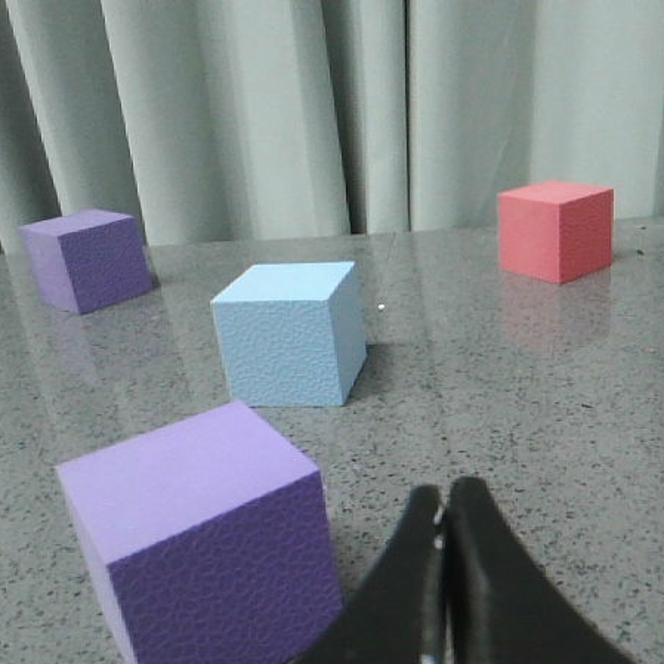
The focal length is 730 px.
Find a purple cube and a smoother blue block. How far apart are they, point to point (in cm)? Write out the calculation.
Purple cube: pixel (201, 521), depth ≈ 19.6 cm
Smoother blue block: pixel (290, 324), depth ≈ 36.3 cm
Gap across the image ≈ 5.7 cm
Depth gap = 36.3 - 19.6 = 16.7 cm
Distance = √(gap across the image² + depth gap²) = √(5.7² + 16.7²) = 17.6 cm
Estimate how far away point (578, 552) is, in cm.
26.4
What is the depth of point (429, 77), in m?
0.64
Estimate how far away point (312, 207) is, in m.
0.69
